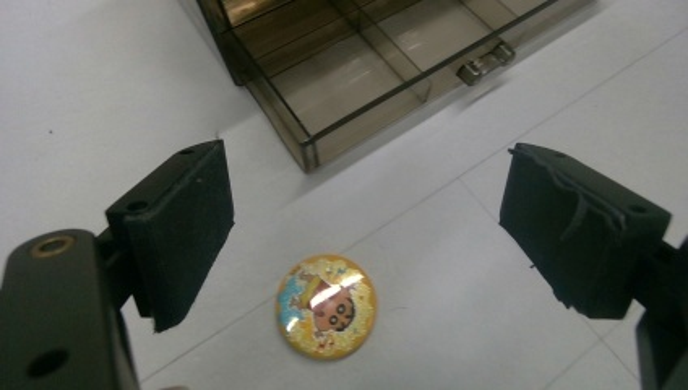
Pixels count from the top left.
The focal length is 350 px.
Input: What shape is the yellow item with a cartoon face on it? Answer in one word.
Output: Round
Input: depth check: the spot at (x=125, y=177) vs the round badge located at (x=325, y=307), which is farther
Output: the spot at (x=125, y=177)
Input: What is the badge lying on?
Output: A white surface
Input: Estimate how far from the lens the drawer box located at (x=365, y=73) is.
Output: 0.209 m
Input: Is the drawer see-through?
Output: Yes, it is
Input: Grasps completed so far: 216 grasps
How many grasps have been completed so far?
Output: So far, 216 grasps have been completed.
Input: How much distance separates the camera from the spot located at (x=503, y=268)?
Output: 0.162 m
